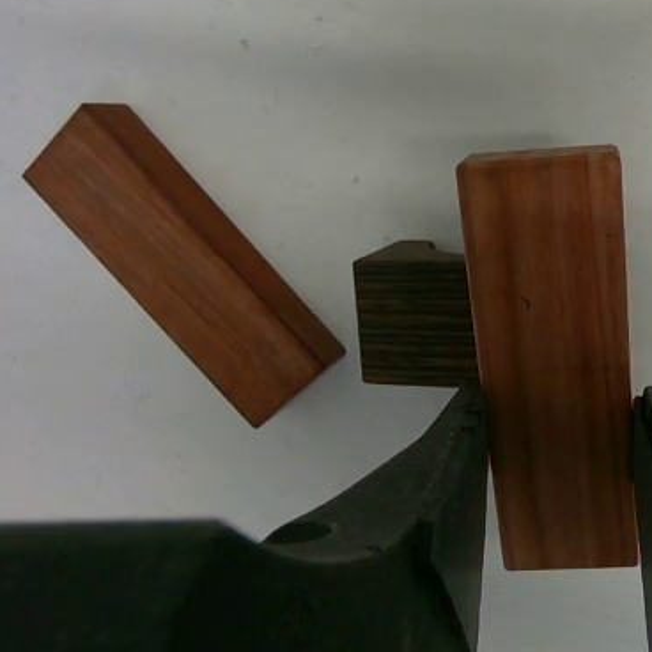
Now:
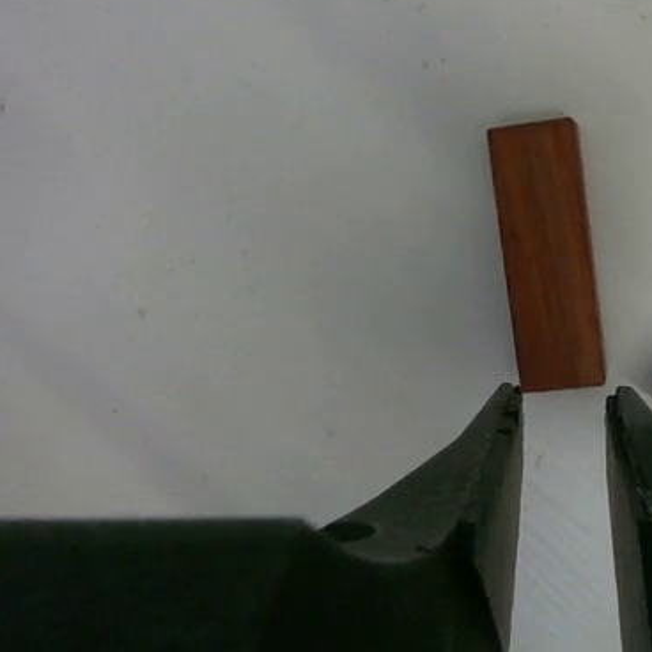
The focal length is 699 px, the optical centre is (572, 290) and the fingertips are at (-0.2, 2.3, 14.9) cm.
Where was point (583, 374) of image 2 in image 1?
[293, 372]
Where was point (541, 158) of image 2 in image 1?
[86, 167]
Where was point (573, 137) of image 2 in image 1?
[104, 121]
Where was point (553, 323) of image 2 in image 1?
[228, 337]
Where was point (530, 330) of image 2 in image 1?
[218, 362]
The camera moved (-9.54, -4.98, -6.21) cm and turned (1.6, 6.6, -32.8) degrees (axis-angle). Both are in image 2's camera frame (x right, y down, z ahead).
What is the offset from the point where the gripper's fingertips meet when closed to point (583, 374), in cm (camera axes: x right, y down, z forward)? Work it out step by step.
In image 1: (293, 372)
Lens distortion: small
Without the rotation = (293, 372) rotated by (-1.6, -6.6, 32.8) degrees = (193, 199)
Parallax in x = 193 − 583 = -390 px
Pixels from centre = 193 − 572 = -379 px
Depth = (focal length × move right − pixels from centre × move ahead) ÷ parallax = (699 × (-9.54) − (-379) × (-6.21)) ÷ (-390) = (-6668.46 − 2353.59) ÷ (-390) = -9022.05 ÷ (-390) = 23.1 cm
Right of the camera = (x − centre x) × depth ÷ focal length = (583 − 572) × 23.1 ÷ 699 = 0.4 cm
Down from the camera = (y − centre y) × depth ÷ focal length = (374 − 290) × 23.1 ÷ 699 = 2.8 cm
Offset = (right, down, depth) − fingertips = (0.4, 2.8, 23.1) − (-0.2, 2.3, 14.9) = (0.6, 0.5, 8.2) cm
If I closed now, would that point be between the fingertips? no
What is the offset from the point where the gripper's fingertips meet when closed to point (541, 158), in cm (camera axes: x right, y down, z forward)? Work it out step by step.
In image 1: (86, 167)
Lens distortion: small
Without the rotation = (86, 167) rotated by (-1.6, -6.6, 32.8) degrees = (121, -107)
Parallax in x = 121 − 541 = -420 px
Pixels from centre = 121 − 572 = -451 px
Depth = (focal length × move right − pixels from centre × move ahead) ÷ parallax = (699 × (-9.54) − (-451) × (-6.21)) ÷ (-420) = (-6668.46 − 2800.71) ÷ (-420) = -9469.17 ÷ (-420) = 22.5 cm
Right of the camera = (x − centre x) × depth ÷ focal length = (541 − 572) × 22.5 ÷ 699 = -1.0 cm
Down from the camera = (y − centre y) × depth ÷ focal length = (158 − 290) × 22.5 ÷ 699 = -4.2 cm
Offset = (right, down, depth) − fingertips = (-1.0, -4.2, 22.5) − (-0.2, 2.3, 14.9) = (-0.8, -6.5, 7.6) cm
If I closed now, would that point be between the fingertips? no
